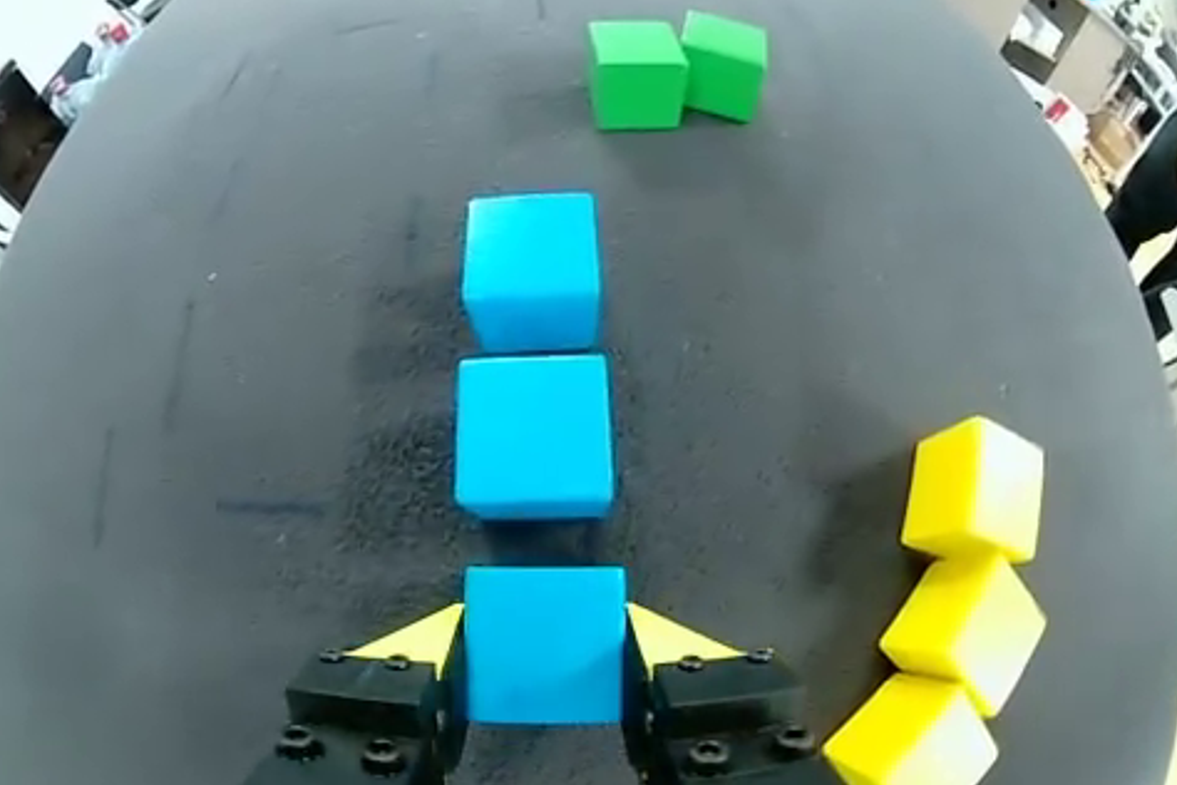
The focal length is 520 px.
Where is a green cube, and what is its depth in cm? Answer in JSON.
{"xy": [636, 55], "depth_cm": 14.0}
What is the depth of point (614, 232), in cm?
15.3
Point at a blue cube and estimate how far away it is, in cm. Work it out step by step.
Location: (532, 267)
Opposite edges: (465, 273), (599, 273)
Span in the image = 599 - 465 = 134 px
True span ≈ 3.0 cm
Depth = focal length × true span / span in the image = 520 × 3.0 / 134 = 11.6 cm
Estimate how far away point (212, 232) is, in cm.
16.5
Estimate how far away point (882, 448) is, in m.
0.128
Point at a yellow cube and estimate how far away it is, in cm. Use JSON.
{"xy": [974, 503], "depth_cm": 9.2}
